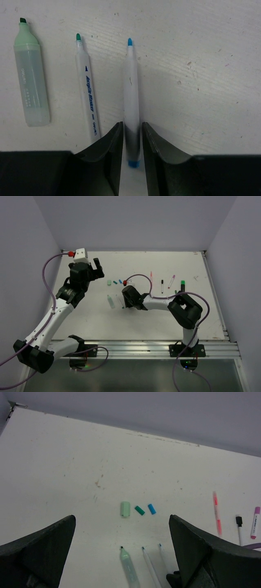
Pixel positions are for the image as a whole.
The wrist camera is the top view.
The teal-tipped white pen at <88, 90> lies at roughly 0.148 meters from the camera.
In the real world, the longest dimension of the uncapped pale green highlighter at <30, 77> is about 0.103 meters.
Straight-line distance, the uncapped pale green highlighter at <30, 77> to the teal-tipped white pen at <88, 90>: 0.056 meters.
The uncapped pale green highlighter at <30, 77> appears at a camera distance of 0.150 meters.
